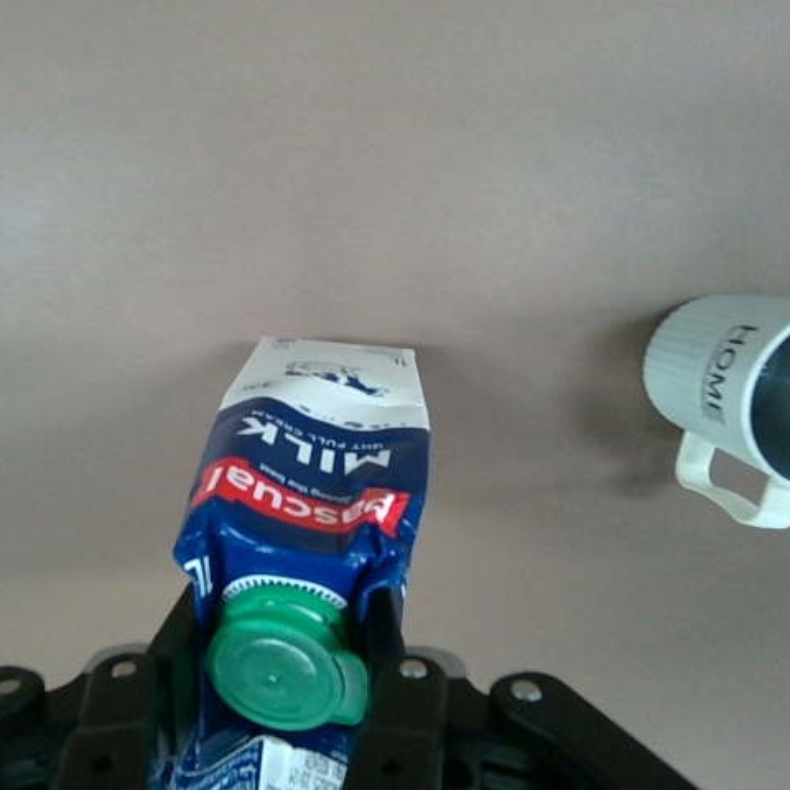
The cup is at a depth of 26.4 centimetres.
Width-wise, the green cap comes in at 3.3 centimetres.
